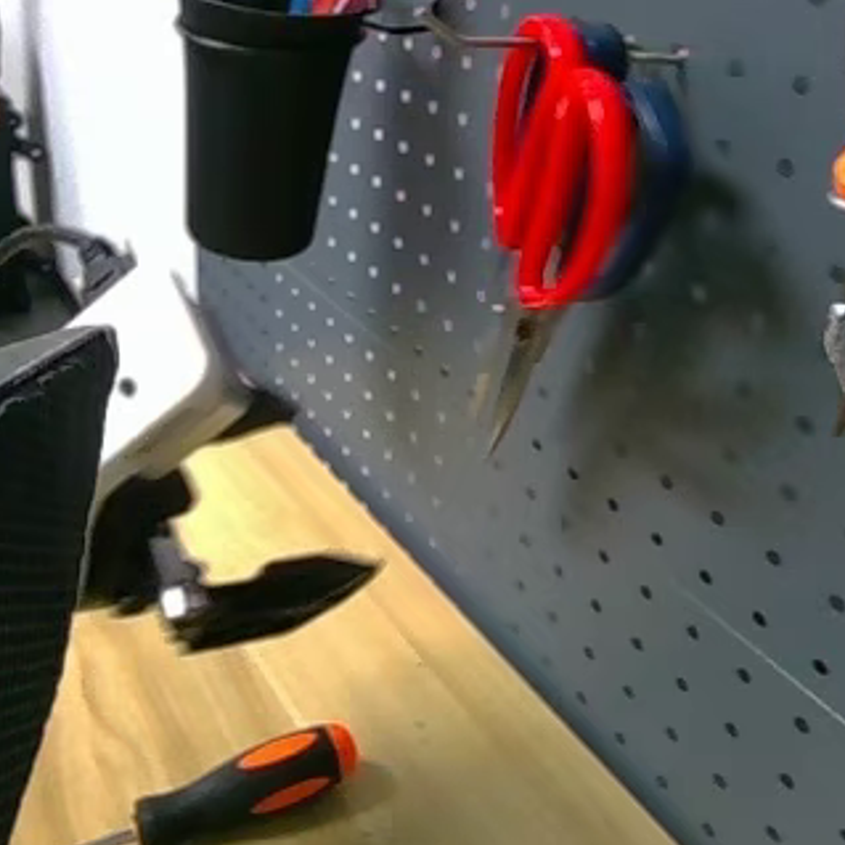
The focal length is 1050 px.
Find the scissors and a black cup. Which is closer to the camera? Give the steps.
Scissors: pixel (584, 189), depth ≈ 31.5 cm
Black cup: pixel (266, 64), depth ≈ 42.8 cm
Comparison: 31.5 < 42.8
Closer to the camera: scissors
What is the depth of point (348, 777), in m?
0.417
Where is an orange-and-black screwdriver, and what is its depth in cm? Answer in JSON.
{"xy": [295, 766], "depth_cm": 40.5}
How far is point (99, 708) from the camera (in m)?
0.450
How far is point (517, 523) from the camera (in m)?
0.480
